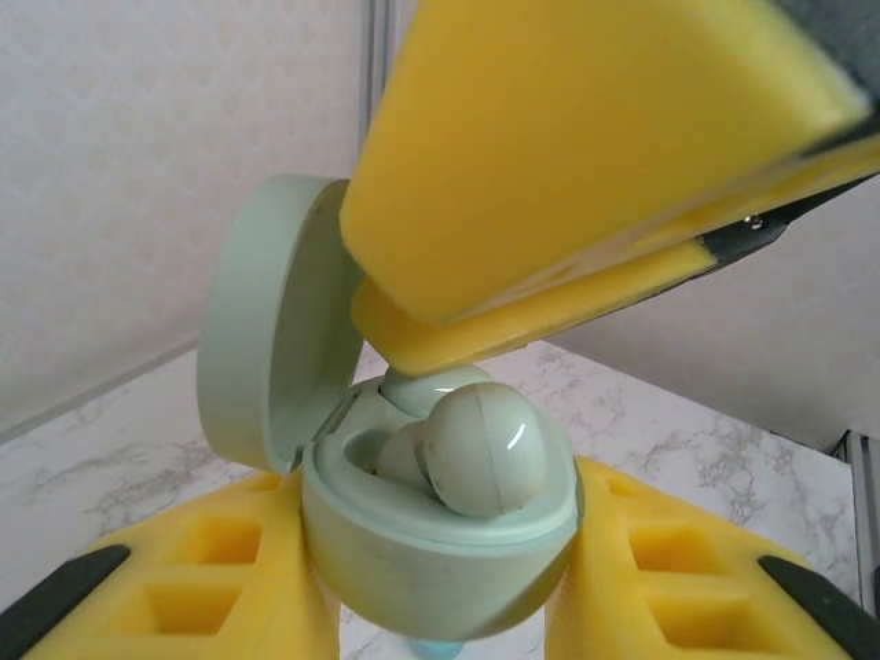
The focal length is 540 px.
Does the pale green earbud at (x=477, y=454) span more than 30 mm in width? Yes or no?
=> No
vertically in the picture, does the pale green pebble-like charging case at (x=429, y=571) go down or up to reach the pale green earbud?
=> Up
